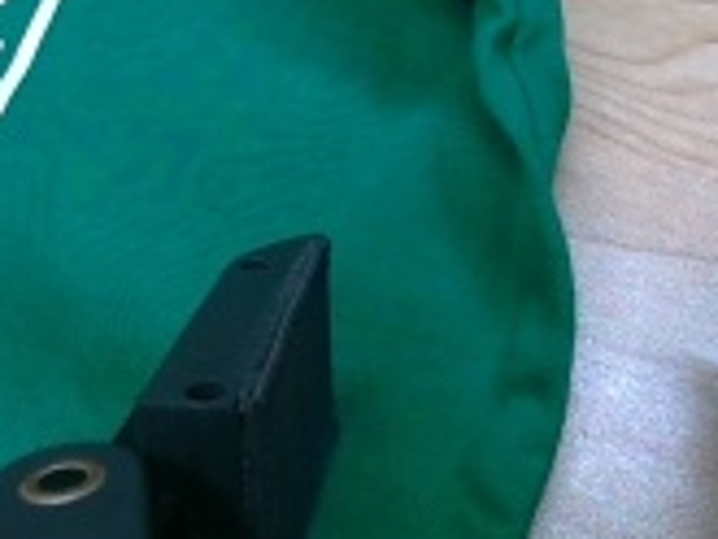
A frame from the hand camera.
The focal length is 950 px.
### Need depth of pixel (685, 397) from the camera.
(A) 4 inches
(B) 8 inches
(A)

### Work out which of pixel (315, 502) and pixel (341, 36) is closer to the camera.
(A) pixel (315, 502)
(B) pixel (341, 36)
(A)

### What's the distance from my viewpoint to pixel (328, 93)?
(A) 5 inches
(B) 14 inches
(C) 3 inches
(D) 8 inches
(A)

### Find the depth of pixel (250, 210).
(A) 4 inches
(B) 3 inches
(A)

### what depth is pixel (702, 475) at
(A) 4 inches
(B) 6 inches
(A)

